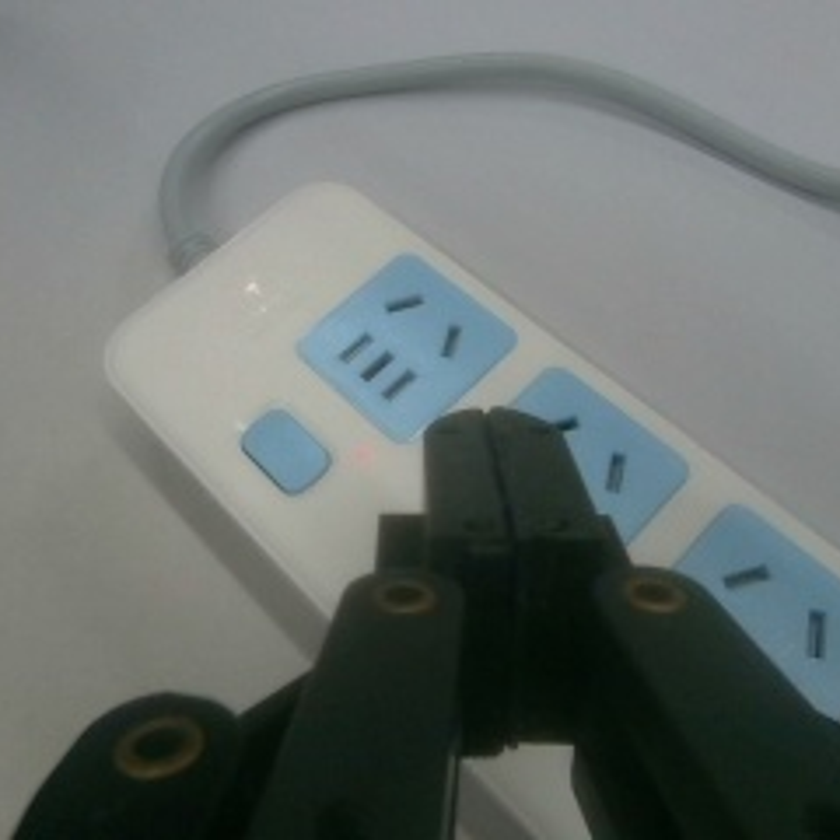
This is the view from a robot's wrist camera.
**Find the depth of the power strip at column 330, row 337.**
Looks like 15.7 cm.

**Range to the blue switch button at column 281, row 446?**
About 14.7 cm from the camera.

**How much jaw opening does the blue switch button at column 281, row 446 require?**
I'd estimate 1.1 cm.

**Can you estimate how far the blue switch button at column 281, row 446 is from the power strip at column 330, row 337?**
2.6 cm or so.

